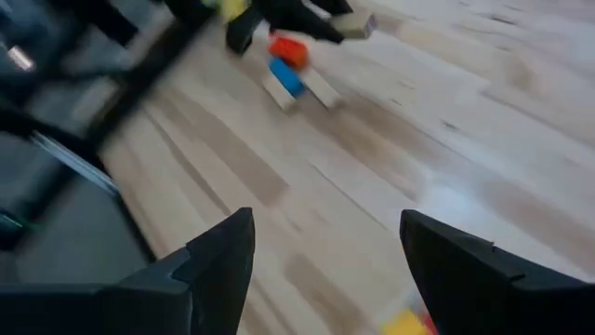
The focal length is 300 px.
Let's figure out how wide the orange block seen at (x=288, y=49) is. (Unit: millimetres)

38 millimetres

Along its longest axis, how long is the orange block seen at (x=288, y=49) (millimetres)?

69 millimetres

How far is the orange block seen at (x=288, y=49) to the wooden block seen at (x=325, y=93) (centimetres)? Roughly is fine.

10 centimetres

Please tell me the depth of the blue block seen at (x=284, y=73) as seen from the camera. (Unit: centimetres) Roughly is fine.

49 centimetres

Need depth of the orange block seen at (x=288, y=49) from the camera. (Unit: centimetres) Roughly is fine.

49 centimetres

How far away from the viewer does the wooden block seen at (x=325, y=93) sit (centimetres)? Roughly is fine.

46 centimetres

